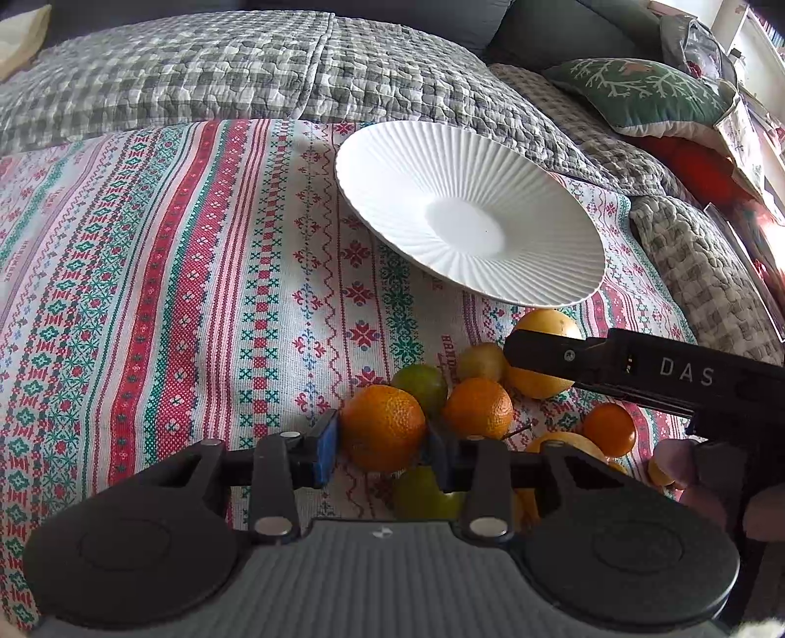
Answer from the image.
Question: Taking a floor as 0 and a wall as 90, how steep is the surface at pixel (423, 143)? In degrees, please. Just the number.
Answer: 29

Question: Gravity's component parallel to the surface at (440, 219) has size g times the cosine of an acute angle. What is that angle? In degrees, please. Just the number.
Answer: 85

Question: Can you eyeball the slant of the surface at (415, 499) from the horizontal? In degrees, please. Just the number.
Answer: 31

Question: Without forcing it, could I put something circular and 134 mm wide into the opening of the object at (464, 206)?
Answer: Yes.

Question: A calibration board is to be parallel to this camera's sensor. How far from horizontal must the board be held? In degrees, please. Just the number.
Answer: 38

